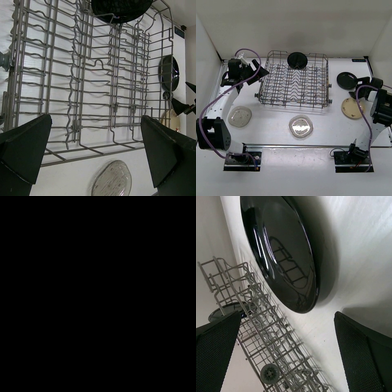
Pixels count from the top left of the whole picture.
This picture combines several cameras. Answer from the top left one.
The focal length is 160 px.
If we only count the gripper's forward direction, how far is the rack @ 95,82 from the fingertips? 22.4 centimetres
